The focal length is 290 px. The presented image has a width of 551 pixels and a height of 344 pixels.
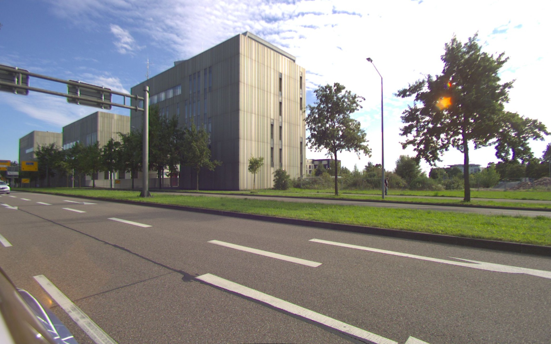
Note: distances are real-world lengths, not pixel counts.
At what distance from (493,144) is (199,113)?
42.2 m

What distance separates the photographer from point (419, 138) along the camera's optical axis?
22.1 meters

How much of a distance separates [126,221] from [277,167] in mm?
40526

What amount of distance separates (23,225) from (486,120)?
21.8 metres

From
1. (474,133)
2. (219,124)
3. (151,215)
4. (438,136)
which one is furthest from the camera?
(219,124)

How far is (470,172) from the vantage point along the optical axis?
731 inches

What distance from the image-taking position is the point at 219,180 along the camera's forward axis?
4600cm

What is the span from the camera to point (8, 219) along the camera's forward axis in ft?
35.1

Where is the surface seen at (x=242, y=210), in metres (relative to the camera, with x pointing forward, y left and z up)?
(10.74, 1.06, -1.44)

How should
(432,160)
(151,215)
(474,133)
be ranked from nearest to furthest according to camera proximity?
(151,215) → (474,133) → (432,160)

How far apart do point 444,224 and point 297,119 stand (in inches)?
1927

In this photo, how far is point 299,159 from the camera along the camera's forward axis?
2165 inches

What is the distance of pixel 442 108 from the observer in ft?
57.4

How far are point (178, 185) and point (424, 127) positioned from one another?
43602mm

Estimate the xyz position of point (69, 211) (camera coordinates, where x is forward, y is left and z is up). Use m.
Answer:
(13.15, 9.25, -1.81)

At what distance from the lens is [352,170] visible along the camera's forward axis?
62046mm

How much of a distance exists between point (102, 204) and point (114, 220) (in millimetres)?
8116

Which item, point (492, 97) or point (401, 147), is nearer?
point (492, 97)

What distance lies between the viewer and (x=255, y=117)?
46132 millimetres

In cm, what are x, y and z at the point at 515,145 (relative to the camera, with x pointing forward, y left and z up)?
(1711, -1461, 150)

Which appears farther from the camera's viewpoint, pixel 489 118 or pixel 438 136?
pixel 438 136

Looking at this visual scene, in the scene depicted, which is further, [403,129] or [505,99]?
[403,129]

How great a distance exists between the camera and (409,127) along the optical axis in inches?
838
